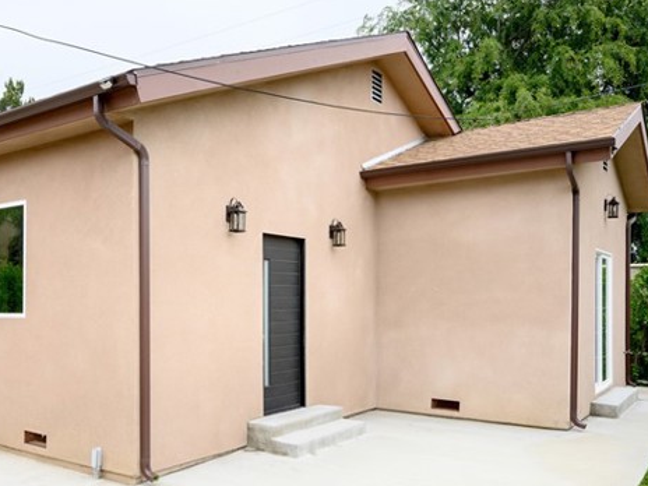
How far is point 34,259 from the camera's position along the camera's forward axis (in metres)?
5.63

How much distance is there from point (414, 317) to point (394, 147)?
7.35 ft

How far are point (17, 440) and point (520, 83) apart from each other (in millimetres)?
15652

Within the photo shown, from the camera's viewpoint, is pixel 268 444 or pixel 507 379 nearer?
pixel 268 444

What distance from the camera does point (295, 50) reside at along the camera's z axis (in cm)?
631

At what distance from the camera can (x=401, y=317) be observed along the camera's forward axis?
27.8ft

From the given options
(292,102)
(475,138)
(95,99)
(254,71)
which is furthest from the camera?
(475,138)

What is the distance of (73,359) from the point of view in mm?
5366

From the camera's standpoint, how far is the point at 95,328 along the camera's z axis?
522 centimetres

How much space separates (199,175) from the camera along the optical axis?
5639 millimetres

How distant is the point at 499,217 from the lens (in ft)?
26.1

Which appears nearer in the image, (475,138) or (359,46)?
(359,46)

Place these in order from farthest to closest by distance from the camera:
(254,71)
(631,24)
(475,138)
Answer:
1. (631,24)
2. (475,138)
3. (254,71)

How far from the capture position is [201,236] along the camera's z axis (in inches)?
222

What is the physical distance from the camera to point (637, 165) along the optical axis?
10.3 meters

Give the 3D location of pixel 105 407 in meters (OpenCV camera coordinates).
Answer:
(-1.69, 1.27, 5.17)

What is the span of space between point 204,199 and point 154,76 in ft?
4.21

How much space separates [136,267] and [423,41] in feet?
56.9

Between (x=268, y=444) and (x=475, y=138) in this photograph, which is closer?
(x=268, y=444)

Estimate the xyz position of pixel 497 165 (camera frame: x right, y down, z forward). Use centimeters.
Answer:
(175, -82, 776)

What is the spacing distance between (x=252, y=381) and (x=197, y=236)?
1512 millimetres

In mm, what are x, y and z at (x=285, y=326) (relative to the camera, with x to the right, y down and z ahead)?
(-413, 820, 6957)

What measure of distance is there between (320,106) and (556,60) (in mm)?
12924
